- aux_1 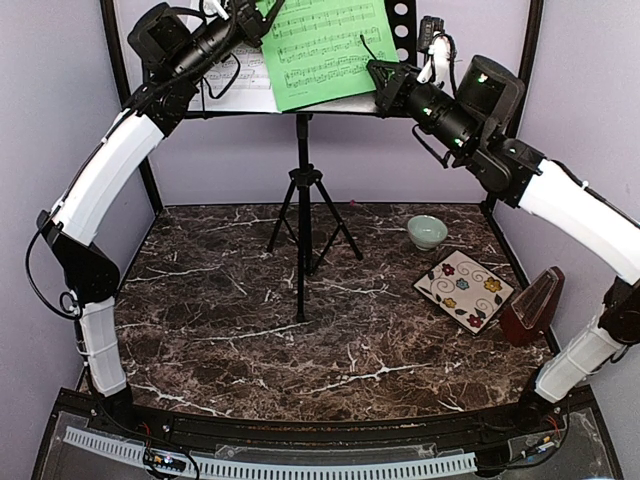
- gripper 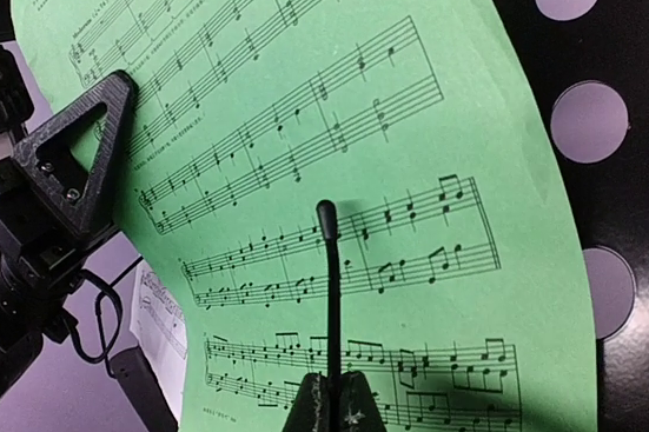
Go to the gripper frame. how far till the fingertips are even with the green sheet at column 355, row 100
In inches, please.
It's 2.0 inches.
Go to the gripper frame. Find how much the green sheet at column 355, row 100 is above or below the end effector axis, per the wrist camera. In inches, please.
A correction of 2.3 inches up.
